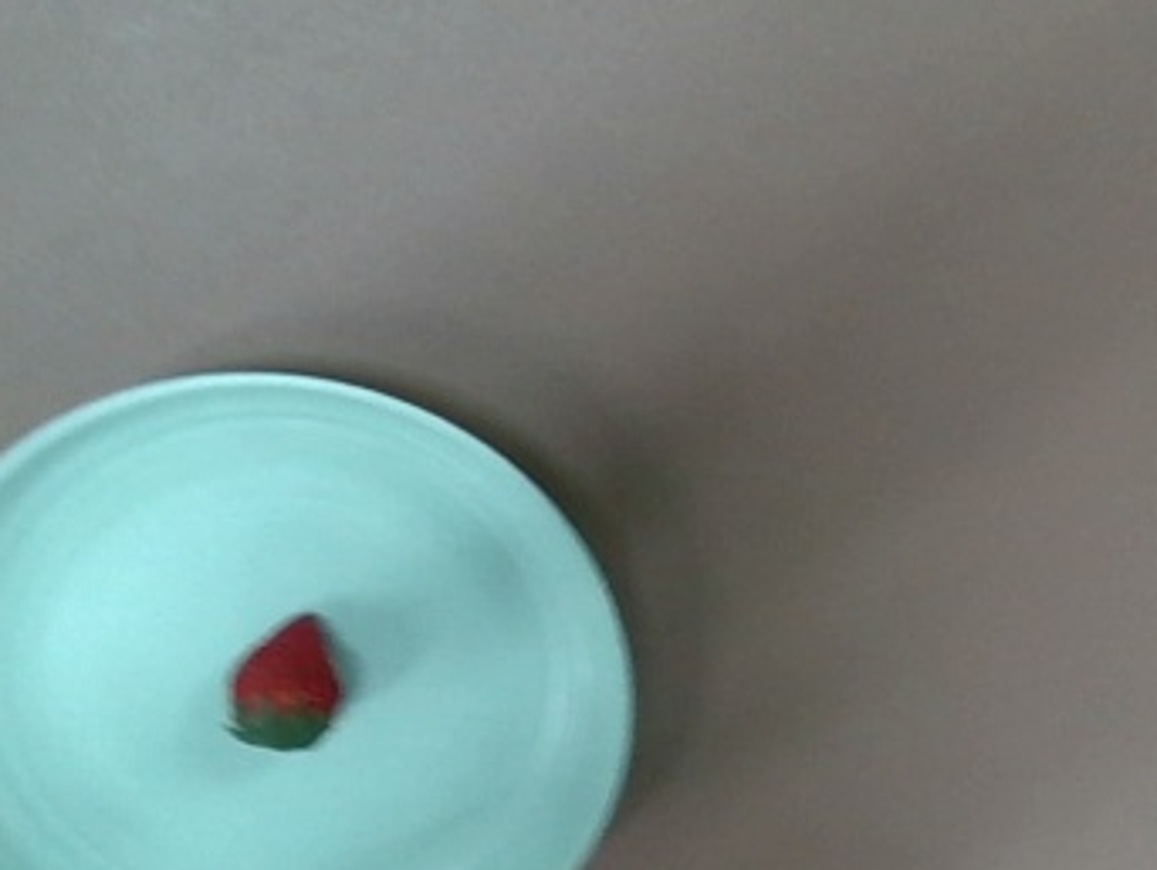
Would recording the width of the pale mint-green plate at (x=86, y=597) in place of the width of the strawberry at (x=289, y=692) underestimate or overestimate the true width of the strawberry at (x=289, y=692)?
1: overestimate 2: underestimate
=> 1
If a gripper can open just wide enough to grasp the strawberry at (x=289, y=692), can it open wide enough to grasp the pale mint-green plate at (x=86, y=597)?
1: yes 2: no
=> 2
